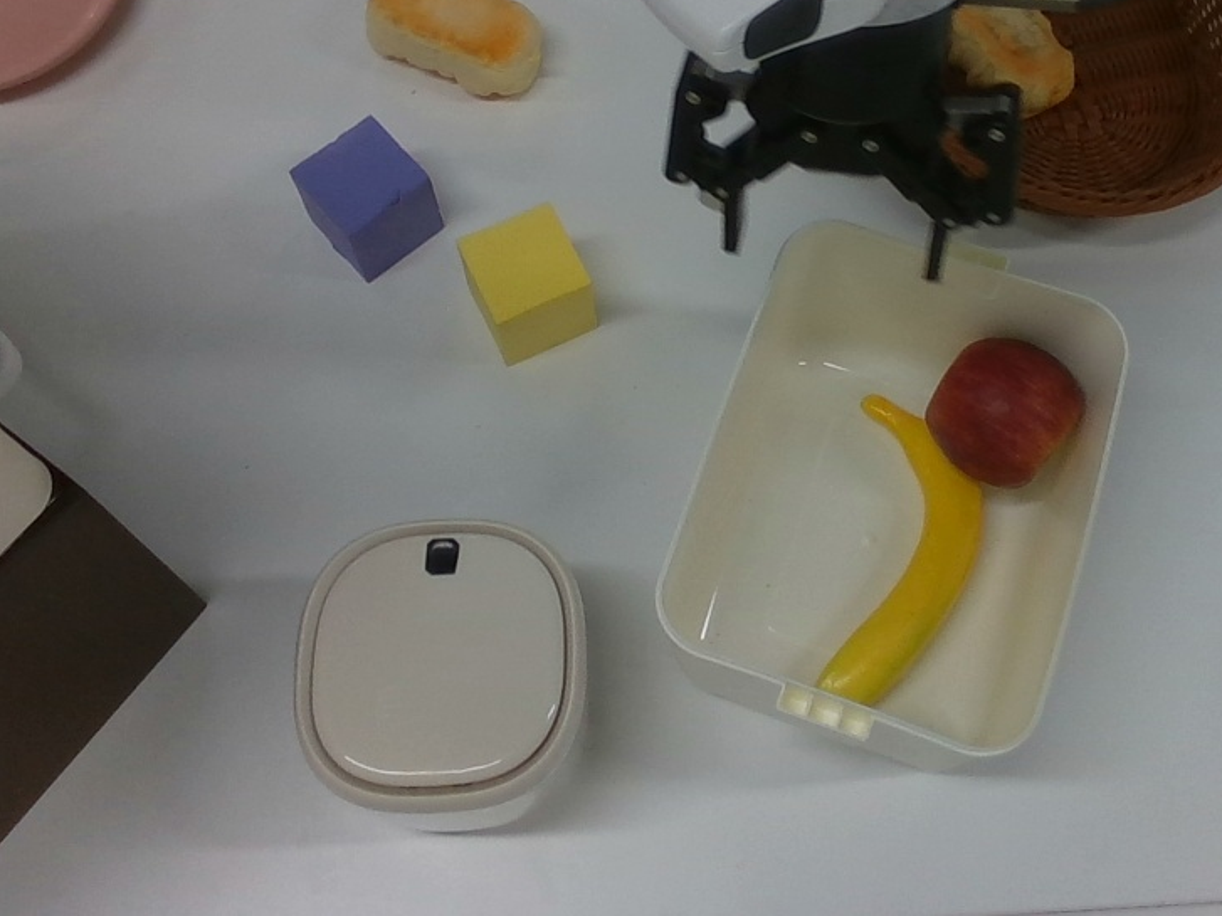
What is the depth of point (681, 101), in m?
0.616
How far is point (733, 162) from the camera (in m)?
0.641
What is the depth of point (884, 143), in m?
0.604
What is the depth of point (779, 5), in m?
0.497
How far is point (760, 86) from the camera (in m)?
0.605
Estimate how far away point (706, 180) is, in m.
0.657
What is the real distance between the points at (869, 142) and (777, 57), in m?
0.060
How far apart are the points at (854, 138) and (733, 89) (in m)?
0.054
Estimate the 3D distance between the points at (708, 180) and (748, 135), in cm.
2.8
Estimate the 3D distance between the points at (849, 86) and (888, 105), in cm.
1.8
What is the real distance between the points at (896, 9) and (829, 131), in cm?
9.9
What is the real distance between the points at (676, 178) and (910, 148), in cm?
10.4
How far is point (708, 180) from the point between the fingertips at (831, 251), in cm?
7.1
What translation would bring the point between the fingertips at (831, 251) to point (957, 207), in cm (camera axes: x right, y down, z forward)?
4.9, -1.7, -5.1
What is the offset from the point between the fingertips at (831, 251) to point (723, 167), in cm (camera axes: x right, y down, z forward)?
-5.0, -3.5, -4.1
